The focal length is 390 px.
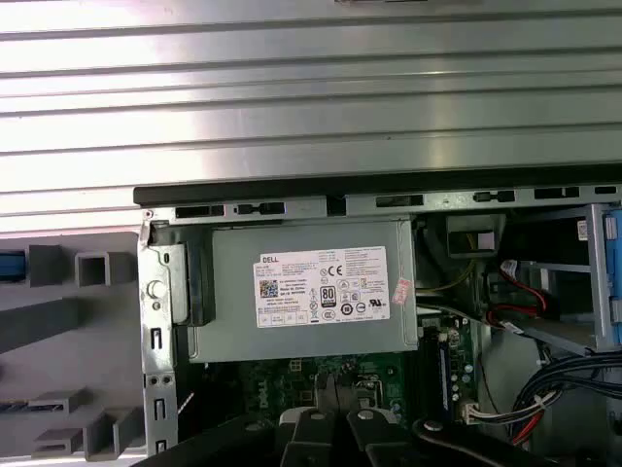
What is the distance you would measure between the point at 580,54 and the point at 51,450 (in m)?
0.635

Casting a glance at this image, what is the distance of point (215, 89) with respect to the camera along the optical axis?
0.383 m

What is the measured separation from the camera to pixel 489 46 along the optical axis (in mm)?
389

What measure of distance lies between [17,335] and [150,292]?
6.43 inches

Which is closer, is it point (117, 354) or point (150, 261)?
point (150, 261)

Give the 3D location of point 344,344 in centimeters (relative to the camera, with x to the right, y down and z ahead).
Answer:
(1.9, 6.2, 22.2)

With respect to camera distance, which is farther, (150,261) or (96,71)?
(96,71)

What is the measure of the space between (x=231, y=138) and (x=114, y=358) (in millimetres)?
242

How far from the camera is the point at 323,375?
1.179 ft

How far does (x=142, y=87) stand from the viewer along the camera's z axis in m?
0.381

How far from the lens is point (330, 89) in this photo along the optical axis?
1.265 ft

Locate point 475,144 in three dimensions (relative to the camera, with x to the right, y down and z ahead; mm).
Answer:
(166, -94, 387)

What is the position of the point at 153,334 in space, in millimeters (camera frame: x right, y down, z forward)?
(-85, 52, 207)

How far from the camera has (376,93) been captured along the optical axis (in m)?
0.386

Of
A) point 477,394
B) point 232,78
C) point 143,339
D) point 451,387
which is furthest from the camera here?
point 232,78

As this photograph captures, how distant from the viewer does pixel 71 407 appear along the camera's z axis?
34.6 cm

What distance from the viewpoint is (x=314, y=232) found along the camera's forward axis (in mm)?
222

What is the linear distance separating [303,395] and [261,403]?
0.132 feet

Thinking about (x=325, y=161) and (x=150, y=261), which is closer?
(x=150, y=261)

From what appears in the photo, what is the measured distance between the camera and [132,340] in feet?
1.211

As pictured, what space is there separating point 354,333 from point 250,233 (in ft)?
0.272

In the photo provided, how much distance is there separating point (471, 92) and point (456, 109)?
2.4cm

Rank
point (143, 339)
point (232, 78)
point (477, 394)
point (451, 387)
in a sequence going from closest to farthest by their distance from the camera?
point (143, 339)
point (451, 387)
point (477, 394)
point (232, 78)
